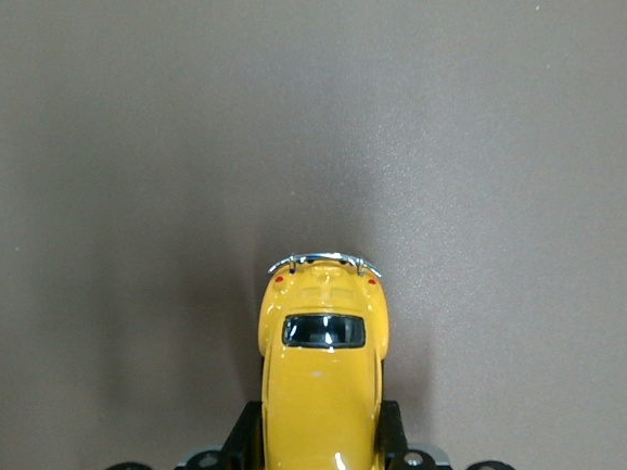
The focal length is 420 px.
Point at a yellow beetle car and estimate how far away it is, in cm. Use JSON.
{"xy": [323, 315], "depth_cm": 13.4}
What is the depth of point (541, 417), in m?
0.164
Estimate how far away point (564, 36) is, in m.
0.151
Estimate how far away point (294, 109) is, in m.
0.149
